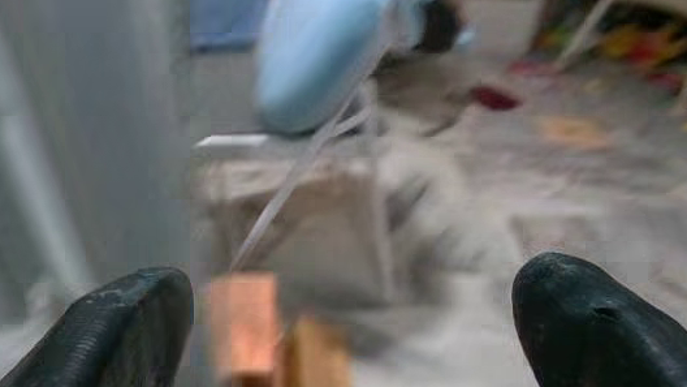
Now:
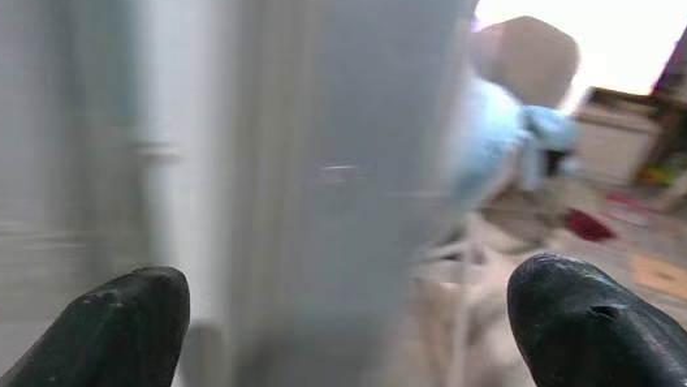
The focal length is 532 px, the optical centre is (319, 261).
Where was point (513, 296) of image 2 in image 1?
on the gripper
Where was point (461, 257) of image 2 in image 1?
[363, 129]
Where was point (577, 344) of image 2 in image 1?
on the gripper
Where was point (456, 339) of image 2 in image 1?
[376, 213]
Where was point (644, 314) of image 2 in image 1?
on the gripper
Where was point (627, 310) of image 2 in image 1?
on the gripper
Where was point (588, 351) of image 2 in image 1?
on the gripper
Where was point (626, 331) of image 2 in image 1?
on the gripper
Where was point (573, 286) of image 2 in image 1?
on the gripper
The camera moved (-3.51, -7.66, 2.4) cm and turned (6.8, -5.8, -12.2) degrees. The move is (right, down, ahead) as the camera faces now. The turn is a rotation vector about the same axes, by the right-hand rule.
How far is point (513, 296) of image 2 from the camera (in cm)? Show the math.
Match in image 1: it moves with the camera, so can't triangulate
Depth by eye ≈ 10.5 cm
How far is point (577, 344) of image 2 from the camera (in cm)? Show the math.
Match in image 1: it moves with the camera, so can't triangulate
Depth by eye ≈ 7.7 cm
